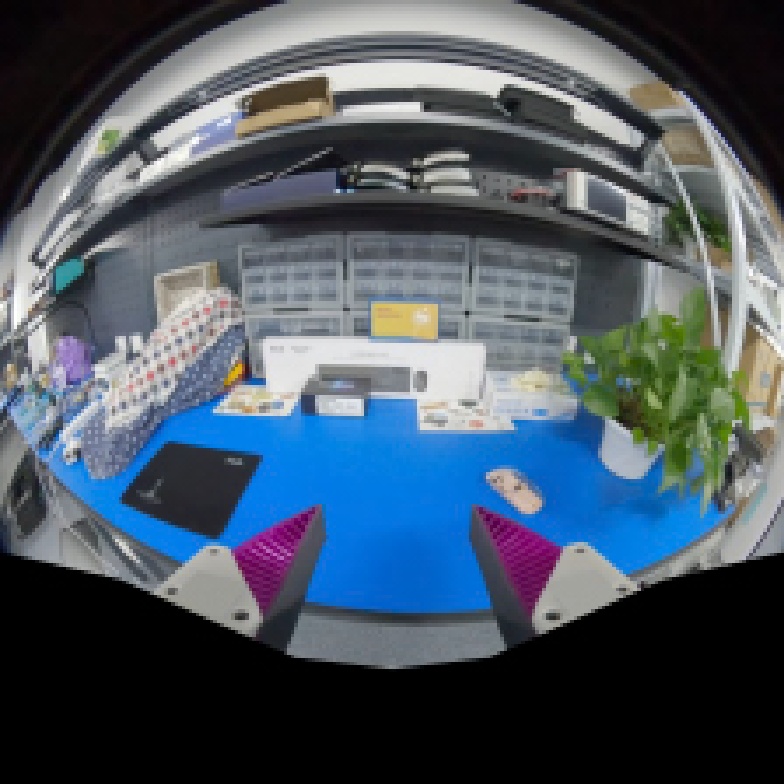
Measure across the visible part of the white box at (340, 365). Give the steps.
Actual size ≈ 54.1 cm
Edge pixels: (263, 361), (483, 374)
Size in the image = sqrt((483 - 263)^2 + (374 - 361)^2) = 220 px
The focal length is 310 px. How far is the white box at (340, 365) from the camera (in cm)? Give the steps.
Depth = focal length * actual size / size in the image = 310 * 54.1 / 220 = 76.2 cm
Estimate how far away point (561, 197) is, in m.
0.451
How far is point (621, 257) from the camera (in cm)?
71.9
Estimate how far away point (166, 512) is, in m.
0.367
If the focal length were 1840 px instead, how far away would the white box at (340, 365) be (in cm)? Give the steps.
Depth = focal length * actual size / size in the image = 1840 * 54.1 / 220 = 452.5 cm
